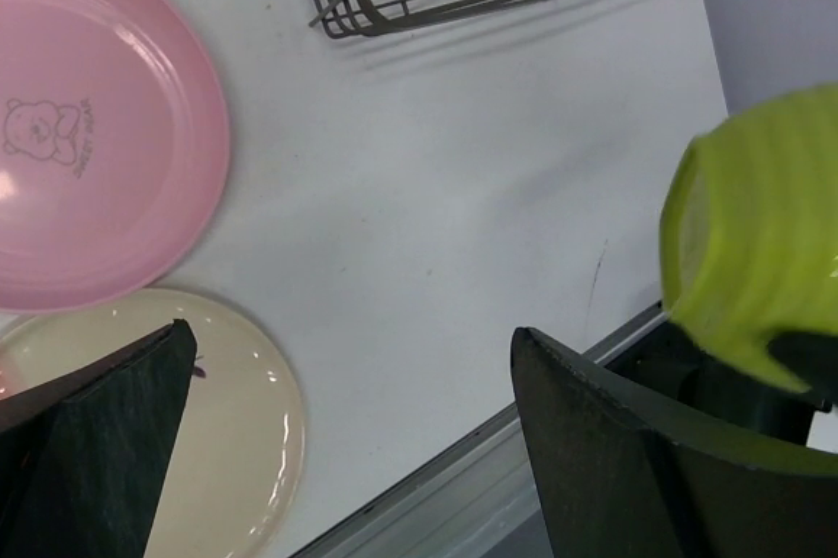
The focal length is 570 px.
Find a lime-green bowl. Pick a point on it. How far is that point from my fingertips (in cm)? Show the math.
Where the fingertips would meet: pixel (349, 336), depth ≈ 14.9 cm
Lime-green bowl: pixel (758, 236), depth ≈ 17.6 cm
Forward = object depth - fingertip depth = 17.6 - 14.9 = 2.7 cm
Right of the fingertips ≈ 12.7 cm
Down from the fingertips ≈ -2.8 cm
Total distance = √(forward² + right² + down²) = √(2.7² + 12.7² + (-2.8)²) = 13.3 cm
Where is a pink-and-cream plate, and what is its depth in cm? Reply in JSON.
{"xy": [237, 425], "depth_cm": 37.1}
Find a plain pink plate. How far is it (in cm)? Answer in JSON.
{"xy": [55, 121], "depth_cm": 31.8}
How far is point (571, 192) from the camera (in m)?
0.50
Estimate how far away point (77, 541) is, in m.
0.09
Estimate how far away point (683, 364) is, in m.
0.49
